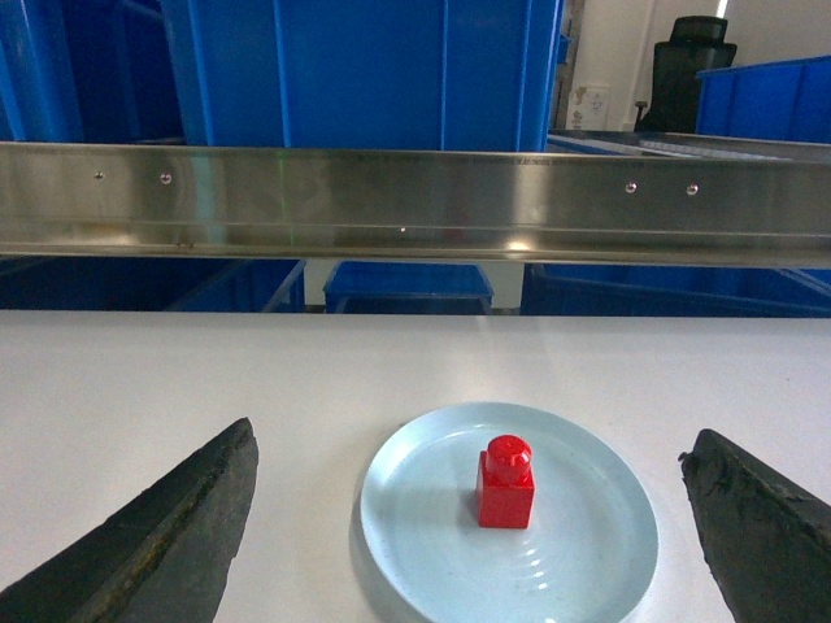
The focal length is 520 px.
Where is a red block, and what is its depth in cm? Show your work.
Location: (505, 483)
Endpoints: (505, 435), (505, 527)
Size in pixels = 527 - 435 = 92 px
Real size ≈ 5.9 cm
Distance from the camera = focal length × real size / size in pixels = 520 × 5.9 / 92 = 33.3 cm
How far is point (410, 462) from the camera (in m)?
0.37
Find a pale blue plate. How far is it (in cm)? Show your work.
Location: (416, 519)
Endpoints: (360, 512), (653, 512)
Size in pixels = 653 - 360 = 293 px
Real size ≈ 18.2 cm
Distance from the camera = focal length × real size / size in pixels = 520 × 18.2 / 293 = 32.3 cm
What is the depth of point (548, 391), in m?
0.46
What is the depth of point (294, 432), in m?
0.40
